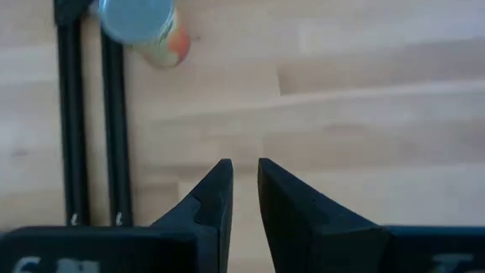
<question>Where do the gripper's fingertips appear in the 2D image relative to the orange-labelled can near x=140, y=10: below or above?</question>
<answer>below</answer>
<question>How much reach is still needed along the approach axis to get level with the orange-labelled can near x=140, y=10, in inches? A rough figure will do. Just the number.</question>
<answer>7</answer>
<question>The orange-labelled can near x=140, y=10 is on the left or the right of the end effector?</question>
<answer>left</answer>
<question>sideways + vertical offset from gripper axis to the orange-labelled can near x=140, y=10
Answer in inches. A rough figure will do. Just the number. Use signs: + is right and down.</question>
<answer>[-3, -3]</answer>
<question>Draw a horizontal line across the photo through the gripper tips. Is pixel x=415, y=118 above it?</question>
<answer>yes</answer>
